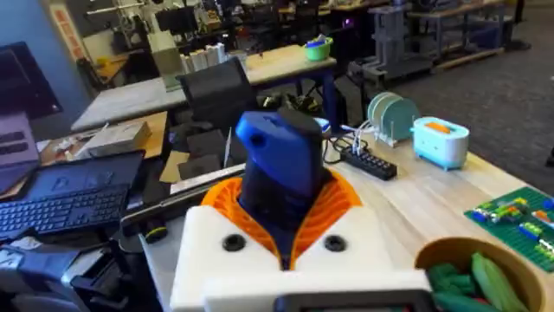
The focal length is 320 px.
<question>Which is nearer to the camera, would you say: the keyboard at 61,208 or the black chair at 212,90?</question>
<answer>keyboard</answer>
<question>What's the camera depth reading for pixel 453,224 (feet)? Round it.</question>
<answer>2</answer>
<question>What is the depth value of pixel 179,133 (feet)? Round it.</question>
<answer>6</answer>
